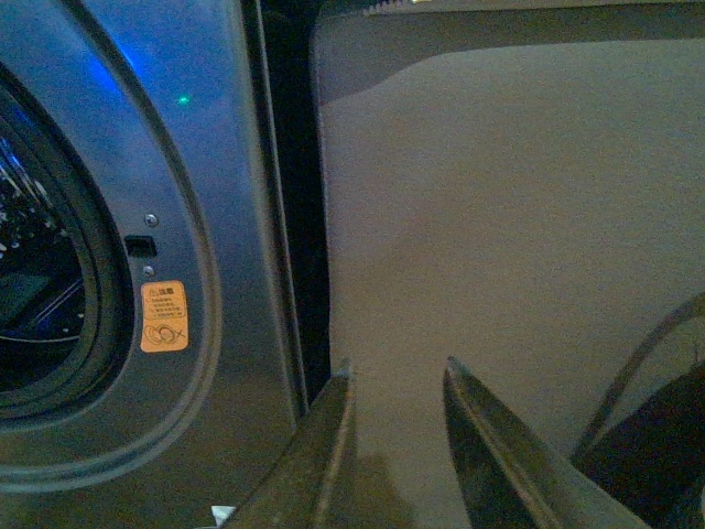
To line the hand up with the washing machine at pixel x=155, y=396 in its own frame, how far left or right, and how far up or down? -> 171 mm to the left, then 200 mm down
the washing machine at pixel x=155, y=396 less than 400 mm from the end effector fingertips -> Yes
